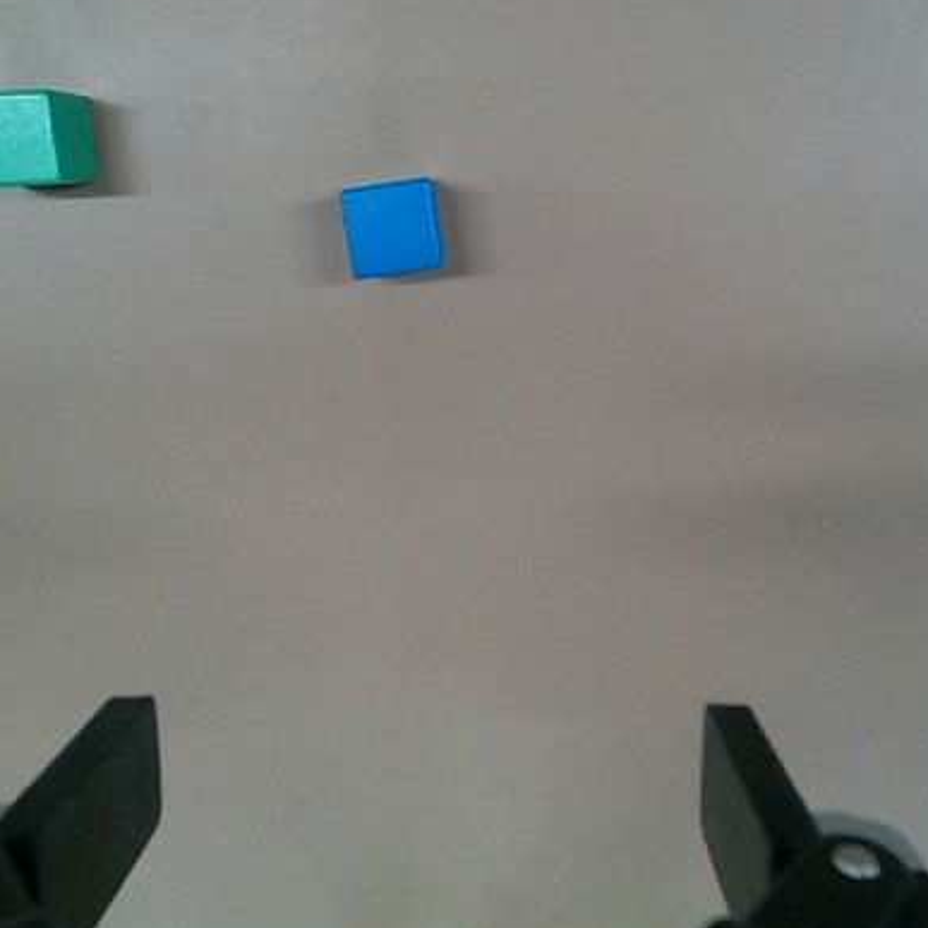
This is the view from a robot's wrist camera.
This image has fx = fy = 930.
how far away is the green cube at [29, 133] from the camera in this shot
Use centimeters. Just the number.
49.3
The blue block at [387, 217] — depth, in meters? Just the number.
0.503
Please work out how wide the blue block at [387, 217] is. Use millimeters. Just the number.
51
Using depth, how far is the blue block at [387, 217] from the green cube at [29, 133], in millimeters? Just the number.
196
